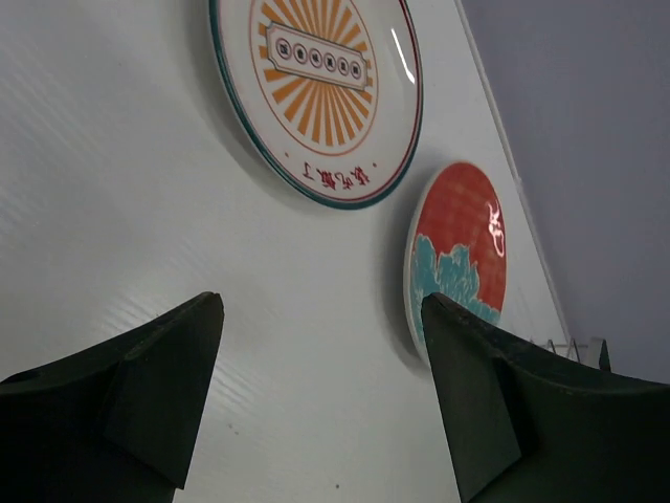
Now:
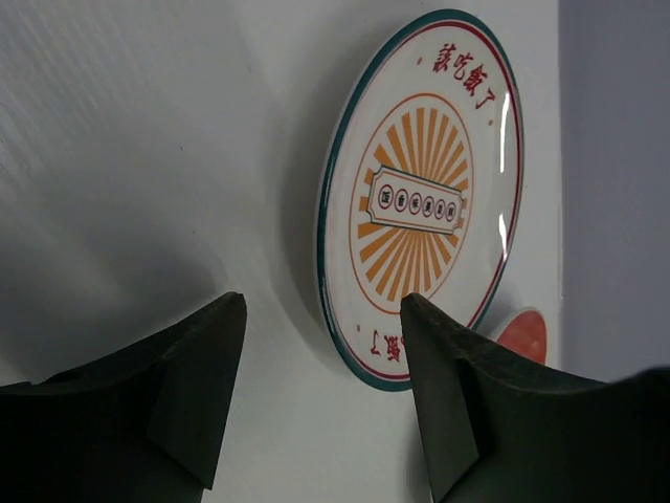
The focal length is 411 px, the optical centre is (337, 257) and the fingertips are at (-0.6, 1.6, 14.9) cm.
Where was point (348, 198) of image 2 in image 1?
[247, 46]
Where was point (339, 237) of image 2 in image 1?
[247, 78]
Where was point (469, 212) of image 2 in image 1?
[375, 71]
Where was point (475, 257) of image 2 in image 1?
[392, 112]
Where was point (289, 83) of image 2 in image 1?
out of view
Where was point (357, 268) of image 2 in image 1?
[273, 107]
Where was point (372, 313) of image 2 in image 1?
[298, 148]
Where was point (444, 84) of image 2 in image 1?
out of view
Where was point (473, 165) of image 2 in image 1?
[366, 29]
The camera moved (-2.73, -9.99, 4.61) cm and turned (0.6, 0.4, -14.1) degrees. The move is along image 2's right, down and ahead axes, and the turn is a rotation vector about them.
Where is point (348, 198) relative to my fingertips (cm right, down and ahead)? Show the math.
Same point in image 1: (247, 46)
Lens distortion: small
Corrected for the turn = (247, 46) rotated by (-0.6, -0.4, 14.1) degrees = (298, 35)
Parallax in y = 35 - 198 = -163 px
Pixels from centre = 35 - 257 = -222 px
Depth = (focal length * move down - pixels from centre * move ahead) / parallax = (411 * (-9.99) - (-222) * 4.61) / (-163) = (-4105.89 - (-1023.42)) / (-163) = -3082.47 / (-163) = 18.9 cm
Right of the camera = (x - centre x) * depth / focal length = (348 - 337) * 18.9 / 411 = 0.5 cm
Down from the camera = (y - centre y) * depth / focal length = (198 - 257) * 18.9 / 411 = -2.7 cm
Offset = (right, down, depth) - fingertips = (0.5, -2.7, 18.9) - (-0.6, 1.6, 14.9) = (1.1, -4.3, 4.0) cm
Would closing now pinch that exact spot? no
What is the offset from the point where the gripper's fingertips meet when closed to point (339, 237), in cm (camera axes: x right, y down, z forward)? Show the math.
Same point in image 1: (247, 78)
Lens distortion: small
Corrected for the turn = (247, 78) rotated by (-0.6, -0.4, 14.1) degrees = (290, 66)
Parallax in y = 66 - 237 = -171 px
Pixels from centre = 66 - 257 = -191 px
Depth = (focal length * move down - pixels from centre * move ahead) / parallax = (411 * (-9.99) - (-191) * 4.61) / (-171) = (-4105.89 - (-880.51)) / (-171) = -3225.38 / (-171) = 18.9 cm
Right of the camera = (x - centre x) * depth / focal length = (339 - 337) * 18.9 / 411 = 0.1 cm
Down from the camera = (y - centre y) * depth / focal length = (237 - 257) * 18.9 / 411 = -0.9 cm
Offset = (right, down, depth) - fingertips = (0.1, -0.9, 18.9) - (-0.6, 1.6, 14.9) = (0.7, -2.5, 4.0) cm
Would closing now pinch that exact spot? no
